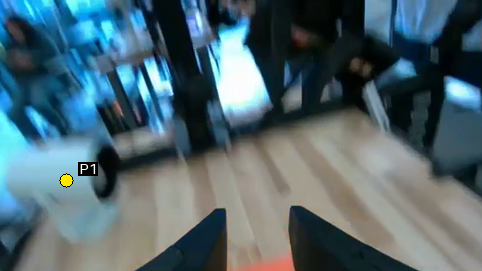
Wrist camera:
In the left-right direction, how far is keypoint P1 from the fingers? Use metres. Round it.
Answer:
0.27 m left
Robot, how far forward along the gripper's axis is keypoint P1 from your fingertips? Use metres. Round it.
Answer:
0.32 m
